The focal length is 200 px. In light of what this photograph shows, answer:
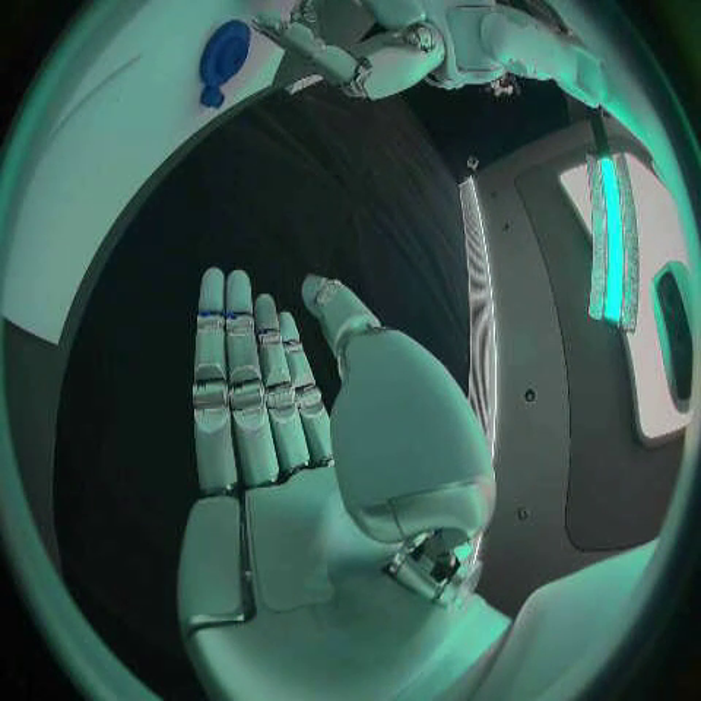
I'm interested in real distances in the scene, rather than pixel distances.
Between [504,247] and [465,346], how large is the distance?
94.0 centimetres

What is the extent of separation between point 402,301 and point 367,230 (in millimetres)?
330

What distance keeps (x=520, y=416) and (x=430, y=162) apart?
1.973 m

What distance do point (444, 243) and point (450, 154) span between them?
135.5 centimetres

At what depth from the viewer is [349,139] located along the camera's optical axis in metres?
0.800

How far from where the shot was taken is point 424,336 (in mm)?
1065

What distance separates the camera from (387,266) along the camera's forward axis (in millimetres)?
903

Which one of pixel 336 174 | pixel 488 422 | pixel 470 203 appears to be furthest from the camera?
pixel 470 203

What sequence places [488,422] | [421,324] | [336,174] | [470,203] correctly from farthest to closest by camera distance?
[470,203], [488,422], [421,324], [336,174]

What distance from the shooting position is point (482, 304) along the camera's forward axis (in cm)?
160.6

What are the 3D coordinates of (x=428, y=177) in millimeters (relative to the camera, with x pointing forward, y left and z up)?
(1393, -718, 1208)

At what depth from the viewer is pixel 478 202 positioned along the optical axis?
175.8cm

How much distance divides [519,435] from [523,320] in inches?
29.88

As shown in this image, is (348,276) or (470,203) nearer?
(348,276)

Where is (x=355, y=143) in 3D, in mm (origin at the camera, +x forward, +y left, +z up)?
(830, -47, 874)

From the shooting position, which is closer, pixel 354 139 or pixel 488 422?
pixel 354 139

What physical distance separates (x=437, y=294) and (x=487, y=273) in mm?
910

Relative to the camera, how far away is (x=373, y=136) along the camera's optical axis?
93.5 cm

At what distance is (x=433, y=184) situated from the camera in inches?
56.24

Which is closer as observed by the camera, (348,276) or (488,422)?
(348,276)

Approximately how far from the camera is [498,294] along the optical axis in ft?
4.858

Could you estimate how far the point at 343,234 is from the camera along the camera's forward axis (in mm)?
741

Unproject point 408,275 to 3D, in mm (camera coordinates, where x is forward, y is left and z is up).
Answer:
(1010, -333, 321)
